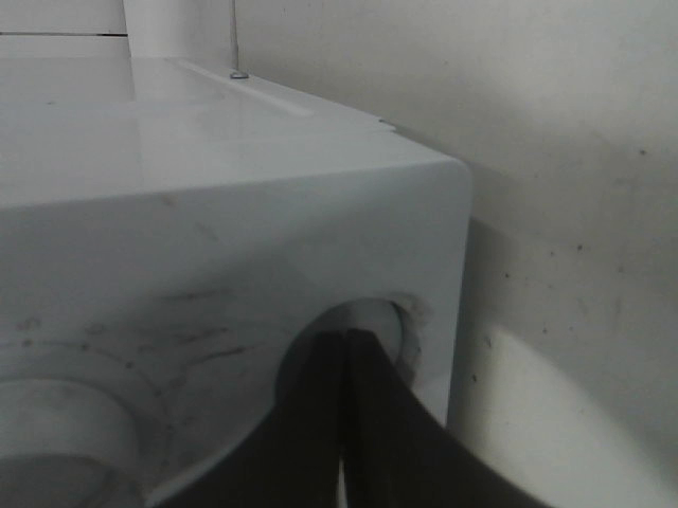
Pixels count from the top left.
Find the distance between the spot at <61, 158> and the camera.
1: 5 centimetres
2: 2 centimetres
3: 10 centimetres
3
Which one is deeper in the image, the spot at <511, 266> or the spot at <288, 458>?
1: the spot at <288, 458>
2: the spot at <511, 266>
2
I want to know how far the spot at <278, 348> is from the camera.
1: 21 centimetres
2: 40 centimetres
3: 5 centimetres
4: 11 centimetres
4
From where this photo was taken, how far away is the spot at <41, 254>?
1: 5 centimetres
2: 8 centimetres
2
